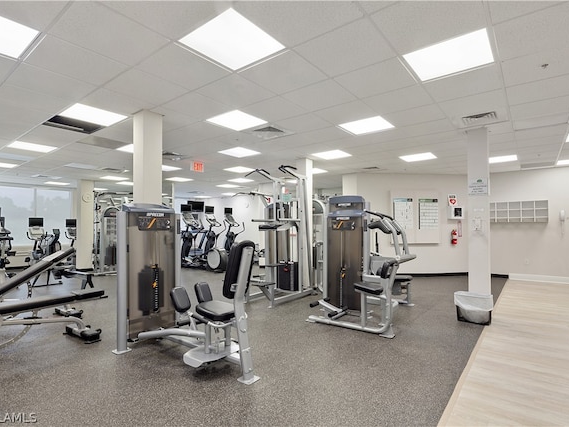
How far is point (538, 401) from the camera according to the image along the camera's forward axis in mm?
2332

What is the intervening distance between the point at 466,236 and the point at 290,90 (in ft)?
22.6

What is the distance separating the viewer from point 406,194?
26.8 ft

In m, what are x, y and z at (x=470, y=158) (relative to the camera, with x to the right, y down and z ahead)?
(2.56, -0.76, 4.44)

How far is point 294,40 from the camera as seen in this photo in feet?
7.86

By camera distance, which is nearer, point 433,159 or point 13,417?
point 13,417

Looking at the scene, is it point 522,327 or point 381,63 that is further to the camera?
point 522,327

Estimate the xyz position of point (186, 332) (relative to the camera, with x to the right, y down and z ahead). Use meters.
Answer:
(-0.90, 1.09, 2.97)

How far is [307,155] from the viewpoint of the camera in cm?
622

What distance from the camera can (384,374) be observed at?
275 cm

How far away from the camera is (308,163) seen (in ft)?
21.5

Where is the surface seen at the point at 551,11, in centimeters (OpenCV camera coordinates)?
(169, -128, 204)

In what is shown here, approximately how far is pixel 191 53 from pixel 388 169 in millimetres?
5992

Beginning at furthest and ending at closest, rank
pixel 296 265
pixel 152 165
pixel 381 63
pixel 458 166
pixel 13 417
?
pixel 458 166 → pixel 296 265 → pixel 152 165 → pixel 381 63 → pixel 13 417

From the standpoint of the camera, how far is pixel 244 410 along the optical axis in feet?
7.19

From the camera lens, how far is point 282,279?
5.70 metres

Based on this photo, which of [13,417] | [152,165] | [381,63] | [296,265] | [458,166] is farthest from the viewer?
[458,166]

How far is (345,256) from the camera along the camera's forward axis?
4.54 meters

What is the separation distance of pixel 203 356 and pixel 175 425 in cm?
72

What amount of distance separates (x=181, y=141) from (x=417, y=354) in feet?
14.5

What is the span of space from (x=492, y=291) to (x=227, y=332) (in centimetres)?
568

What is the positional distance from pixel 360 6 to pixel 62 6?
73.6 inches
